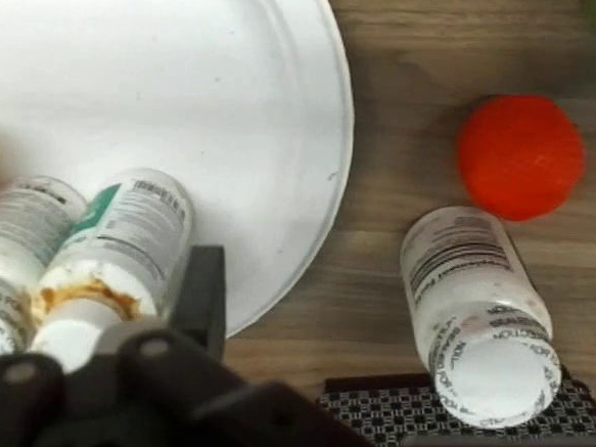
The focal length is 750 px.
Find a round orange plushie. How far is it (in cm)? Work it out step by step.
Location: (521, 158)
Opposite edges: (456, 158), (585, 158)
Span in pixels = 585 − 456 = 129 px
Real span ≈ 4.4 cm
Distance = focal length × real span ÷ span in pixels = 750 × 4.4 ÷ 129 = 25.6 cm
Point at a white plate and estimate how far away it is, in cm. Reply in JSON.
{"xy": [89, 23], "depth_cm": 28.1}
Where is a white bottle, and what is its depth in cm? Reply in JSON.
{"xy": [472, 278], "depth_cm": 24.9}
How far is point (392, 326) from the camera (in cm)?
32.9
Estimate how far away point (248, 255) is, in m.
0.304
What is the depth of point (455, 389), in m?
0.227
